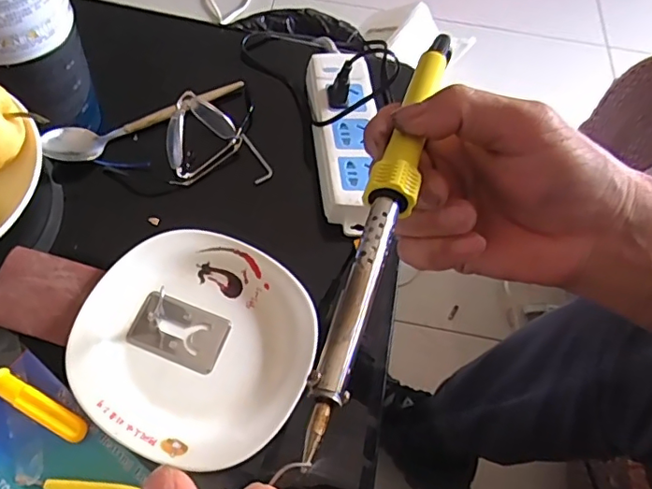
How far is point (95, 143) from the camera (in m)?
0.465
